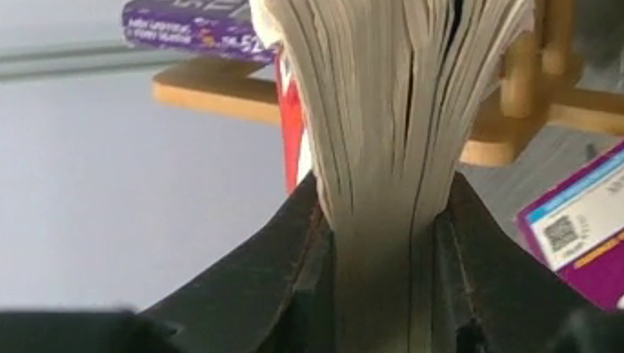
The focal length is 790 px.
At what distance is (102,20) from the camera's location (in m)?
0.881

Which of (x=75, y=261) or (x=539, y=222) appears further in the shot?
(x=75, y=261)

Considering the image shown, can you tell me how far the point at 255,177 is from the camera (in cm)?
91.3

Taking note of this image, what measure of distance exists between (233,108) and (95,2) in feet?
1.669

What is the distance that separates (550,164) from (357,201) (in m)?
0.421

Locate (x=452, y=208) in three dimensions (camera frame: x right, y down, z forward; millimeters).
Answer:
(21, 5, 119)

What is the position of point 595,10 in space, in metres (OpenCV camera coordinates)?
(0.162, -0.094, 0.428)

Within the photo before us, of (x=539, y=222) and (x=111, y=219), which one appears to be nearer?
(x=539, y=222)

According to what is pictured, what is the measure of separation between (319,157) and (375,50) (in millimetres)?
18

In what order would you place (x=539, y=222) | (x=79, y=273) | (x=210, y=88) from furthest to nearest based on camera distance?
(x=79, y=273), (x=210, y=88), (x=539, y=222)

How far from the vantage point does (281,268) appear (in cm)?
9.8

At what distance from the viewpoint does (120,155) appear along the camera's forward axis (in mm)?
898

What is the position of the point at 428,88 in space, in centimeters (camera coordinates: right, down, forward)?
(1.6, -1.2, 10.8)

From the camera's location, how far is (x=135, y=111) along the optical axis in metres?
0.921

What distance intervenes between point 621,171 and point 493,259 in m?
0.232

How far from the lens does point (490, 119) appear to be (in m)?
0.349

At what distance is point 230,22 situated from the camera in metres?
0.382

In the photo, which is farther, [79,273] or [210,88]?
[79,273]

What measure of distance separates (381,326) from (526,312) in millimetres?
44

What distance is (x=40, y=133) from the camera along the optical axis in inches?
35.21

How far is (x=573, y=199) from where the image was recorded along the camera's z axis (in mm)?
318

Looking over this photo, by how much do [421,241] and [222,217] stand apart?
2.556 feet

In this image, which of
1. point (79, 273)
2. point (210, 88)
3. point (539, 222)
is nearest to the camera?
point (539, 222)
